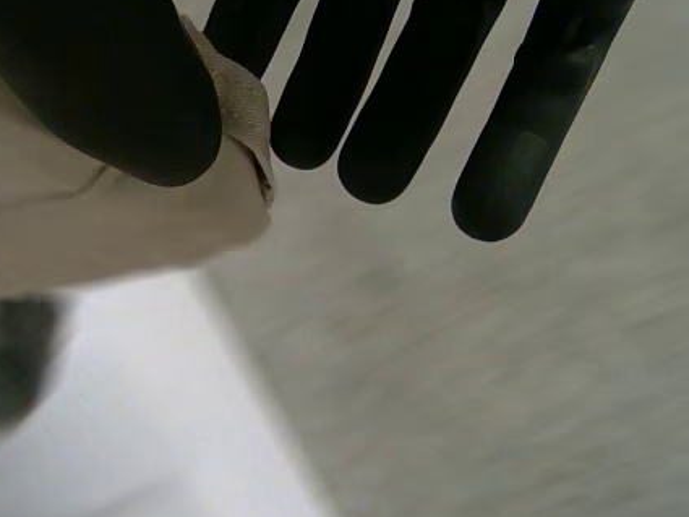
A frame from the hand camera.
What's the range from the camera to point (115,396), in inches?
Close to 17.3 inches.
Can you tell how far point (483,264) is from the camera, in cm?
Point (483,264) sits about 57.9 centimeters away.
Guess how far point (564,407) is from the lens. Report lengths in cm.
Roughly 57.4 centimeters from the viewpoint.
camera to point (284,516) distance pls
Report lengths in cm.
Point (284,516) sits about 55.7 centimeters away.
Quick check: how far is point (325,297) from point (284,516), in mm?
About 196 millimeters, straight-line.
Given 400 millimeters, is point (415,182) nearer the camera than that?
No
